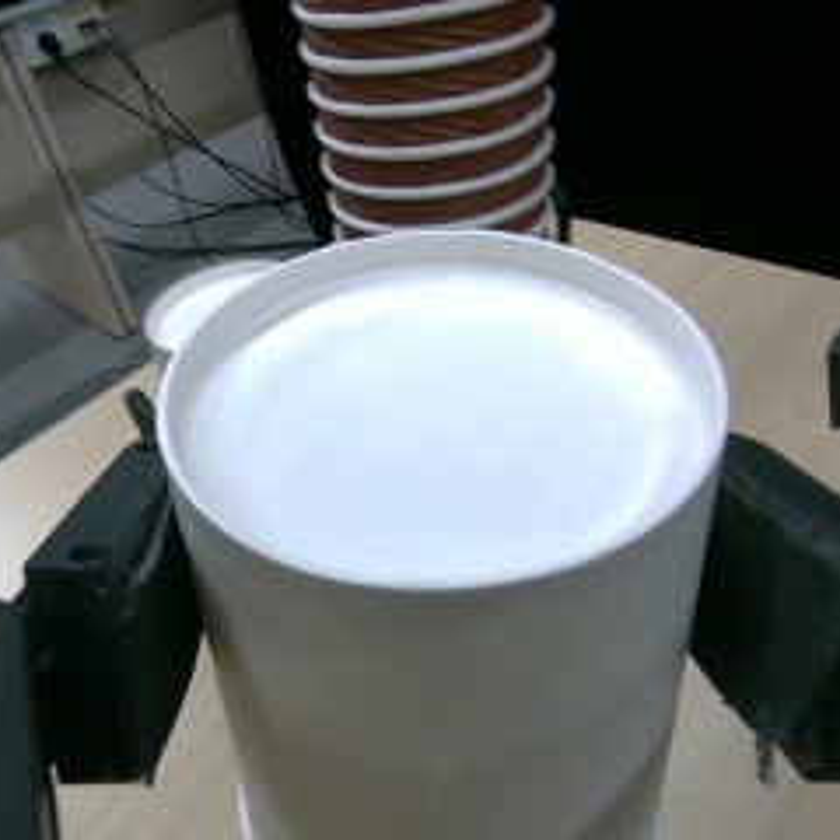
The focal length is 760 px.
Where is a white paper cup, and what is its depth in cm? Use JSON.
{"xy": [442, 411], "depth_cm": 7.9}
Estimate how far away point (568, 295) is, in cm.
9.0
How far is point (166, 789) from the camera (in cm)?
27.9
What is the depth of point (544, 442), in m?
0.075
